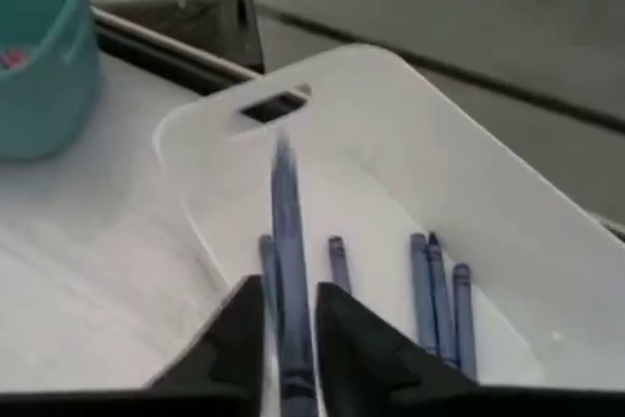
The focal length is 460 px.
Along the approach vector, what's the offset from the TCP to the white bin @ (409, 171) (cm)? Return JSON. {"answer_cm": 18.2}
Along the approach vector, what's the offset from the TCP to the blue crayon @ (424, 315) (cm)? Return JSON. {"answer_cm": 12.0}
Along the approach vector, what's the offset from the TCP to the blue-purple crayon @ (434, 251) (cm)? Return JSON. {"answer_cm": 15.1}
